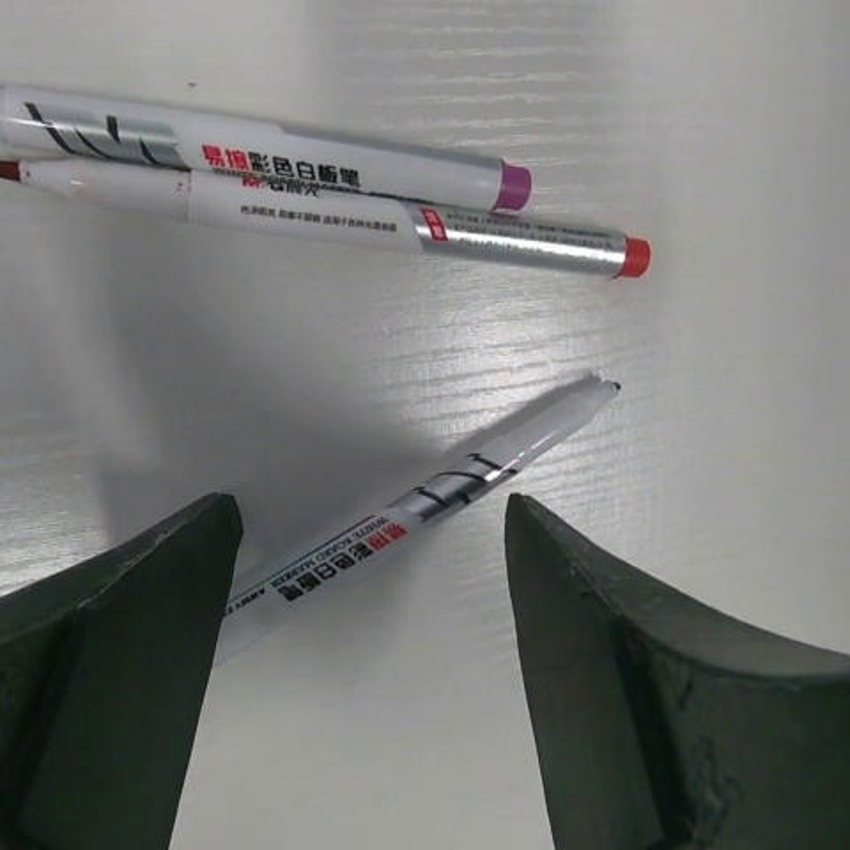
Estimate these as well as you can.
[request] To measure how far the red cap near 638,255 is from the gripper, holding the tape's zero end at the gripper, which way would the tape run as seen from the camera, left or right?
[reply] right
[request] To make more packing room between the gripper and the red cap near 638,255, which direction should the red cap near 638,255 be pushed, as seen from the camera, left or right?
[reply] right
